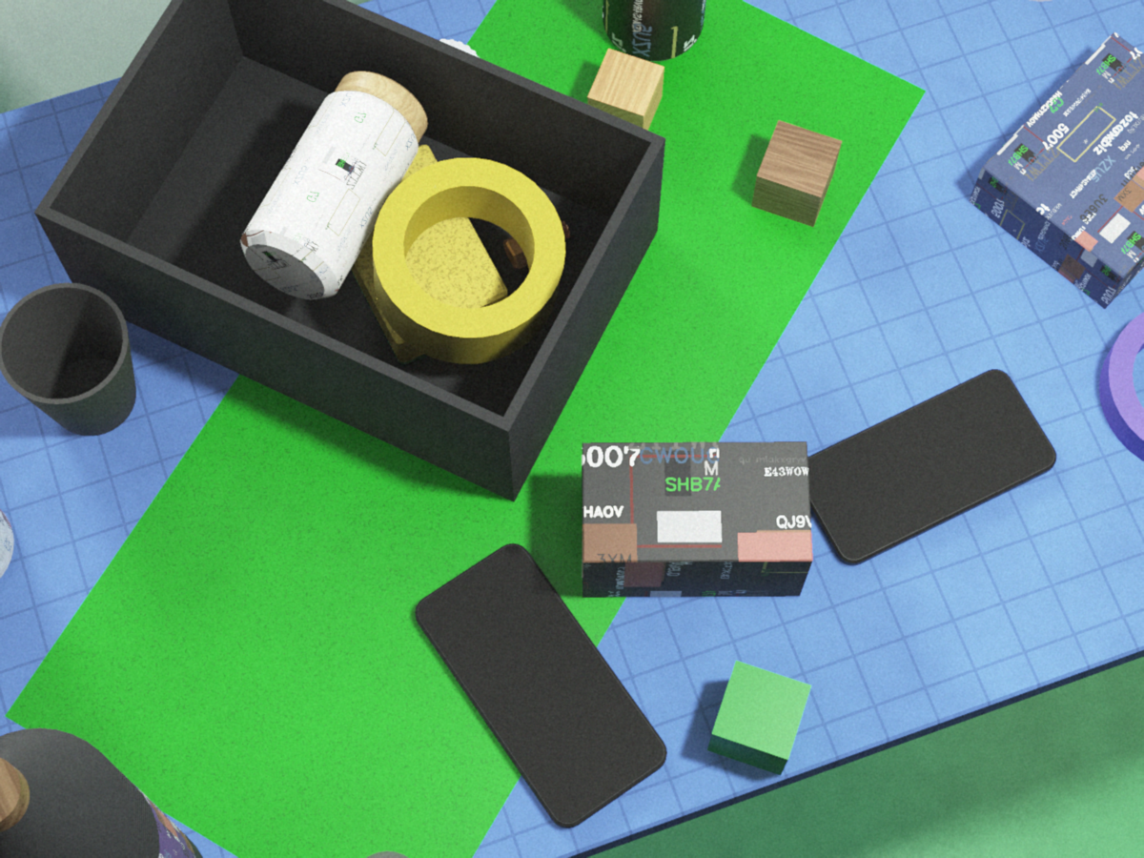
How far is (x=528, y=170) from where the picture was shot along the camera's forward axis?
50.97 inches

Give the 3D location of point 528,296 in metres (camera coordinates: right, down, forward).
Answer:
(-0.025, -0.076, 1.192)

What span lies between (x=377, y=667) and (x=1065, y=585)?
1.331 ft

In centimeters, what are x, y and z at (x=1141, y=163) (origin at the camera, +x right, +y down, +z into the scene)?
(34.7, -16.2, 126.4)

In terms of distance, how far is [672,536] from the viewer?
1.15m

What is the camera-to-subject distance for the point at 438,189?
1.21m

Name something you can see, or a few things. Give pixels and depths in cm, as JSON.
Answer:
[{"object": "box", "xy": [1078, 175], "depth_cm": 126.1}]

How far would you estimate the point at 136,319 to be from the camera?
4.153ft

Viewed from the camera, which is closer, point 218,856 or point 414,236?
point 218,856

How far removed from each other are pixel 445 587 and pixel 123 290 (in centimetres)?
25.9

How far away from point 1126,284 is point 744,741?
15.12 inches

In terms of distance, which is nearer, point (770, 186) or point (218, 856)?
point (218, 856)

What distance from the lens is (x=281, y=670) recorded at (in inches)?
47.28

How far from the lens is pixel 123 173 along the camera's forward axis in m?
1.25

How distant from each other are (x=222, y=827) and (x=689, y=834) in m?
0.90

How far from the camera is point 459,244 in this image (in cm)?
125.1

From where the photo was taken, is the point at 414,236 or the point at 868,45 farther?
the point at 868,45

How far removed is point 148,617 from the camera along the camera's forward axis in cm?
121.2
